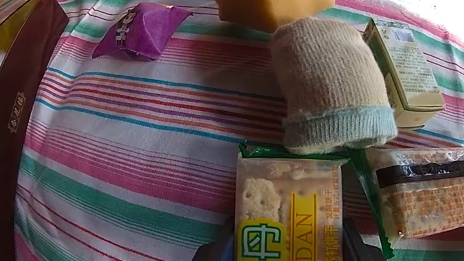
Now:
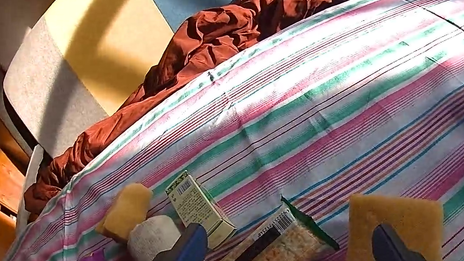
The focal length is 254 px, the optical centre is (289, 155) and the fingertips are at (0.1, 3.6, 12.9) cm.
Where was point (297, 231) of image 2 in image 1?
out of view
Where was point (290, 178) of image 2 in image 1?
out of view
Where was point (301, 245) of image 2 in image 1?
out of view
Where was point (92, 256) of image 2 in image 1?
[168, 9]
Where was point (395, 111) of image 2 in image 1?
out of view
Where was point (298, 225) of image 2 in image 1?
out of view
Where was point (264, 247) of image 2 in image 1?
out of view
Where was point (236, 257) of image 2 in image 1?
[434, 161]
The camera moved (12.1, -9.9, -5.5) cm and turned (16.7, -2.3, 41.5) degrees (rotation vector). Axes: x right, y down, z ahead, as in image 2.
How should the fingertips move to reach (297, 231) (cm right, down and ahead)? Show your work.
Same point in image 1: out of view, so can't triangulate
Estimated depth ≈ 17.4 cm
Right of the camera = (x − centre x) × depth / focal length = (297 − 289) × 17.4 / 254 = 0.5 cm
Down from the camera = (y − centre y) × depth / focal length = (231 − 155) × 17.4 / 254 = 5.2 cm
From the fingertips = (right, down, depth) − fingertips = (0.5, 5.2, 17.4) − (0.1, 3.6, 12.9) = (0.4, 1.6, 4.5) cm
Is that point where the fingertips would close? no
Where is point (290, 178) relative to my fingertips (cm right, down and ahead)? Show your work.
Same point in image 1: out of view, so can't triangulate
Estimated depth ≈ 22.6 cm
Right of the camera = (x − centre x) × depth / focal length = (290 − 289) × 22.6 / 254 = 0.1 cm
Down from the camera = (y − centre y) × depth / focal length = (178 − 155) × 22.6 / 254 = 2.0 cm
From the fingertips = (right, down, depth) − fingertips = (0.1, 2.0, 22.6) − (0.1, 3.6, 12.9) = (0.0, -1.6, 9.7) cm
Is that point where the fingertips would close? no
